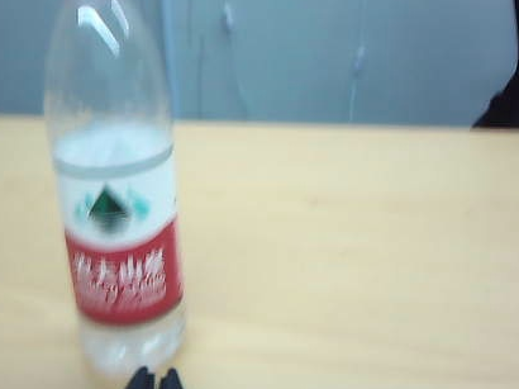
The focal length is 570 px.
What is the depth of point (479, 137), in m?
0.626
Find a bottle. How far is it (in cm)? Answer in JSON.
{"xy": [106, 102], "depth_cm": 27.0}
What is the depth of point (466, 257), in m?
0.419
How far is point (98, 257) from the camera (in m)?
0.293
